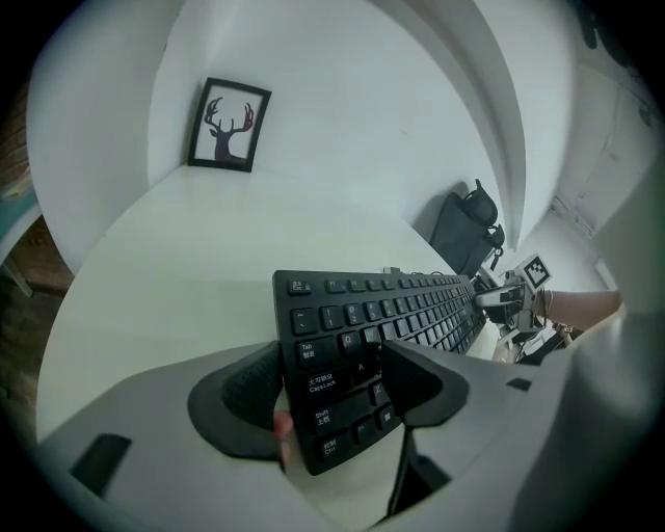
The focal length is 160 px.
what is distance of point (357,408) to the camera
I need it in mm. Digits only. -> 86
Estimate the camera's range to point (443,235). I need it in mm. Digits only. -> 717
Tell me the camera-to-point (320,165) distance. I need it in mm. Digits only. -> 418
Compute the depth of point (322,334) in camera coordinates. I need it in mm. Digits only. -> 102
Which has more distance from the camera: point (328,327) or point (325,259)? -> point (325,259)
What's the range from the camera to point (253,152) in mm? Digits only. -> 302
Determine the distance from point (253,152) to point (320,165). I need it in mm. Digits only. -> 193
